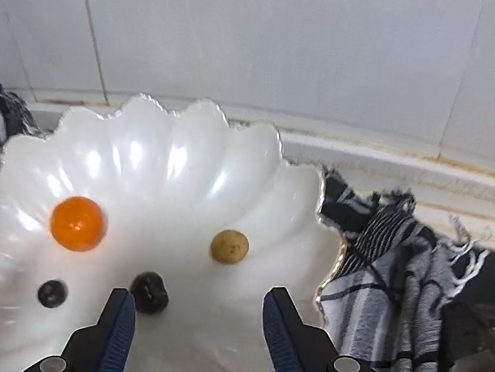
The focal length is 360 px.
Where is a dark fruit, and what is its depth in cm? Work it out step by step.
Pixel: (149, 292)
Edge pixels: (142, 273), (155, 313)
Size in the image = √((155 - 142)² + (313 - 273)²) = 42 px
Physical size ≈ 2.9 cm
Distance from the camera = focal length × physical size / size in the image = 360 × 2.9 / 42 = 24.9 cm
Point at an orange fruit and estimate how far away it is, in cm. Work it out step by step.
Pixel: (77, 220)
Edge pixels: (77, 196), (77, 251)
Size in the image = 251 - 196 = 55 px
Physical size ≈ 4.2 cm
Distance from the camera = focal length × physical size / size in the image = 360 × 4.2 / 55 = 27.5 cm
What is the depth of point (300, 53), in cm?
26.9
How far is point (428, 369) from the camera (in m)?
0.159
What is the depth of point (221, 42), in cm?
28.4
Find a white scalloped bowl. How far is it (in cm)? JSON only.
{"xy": [169, 178], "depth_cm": 32.0}
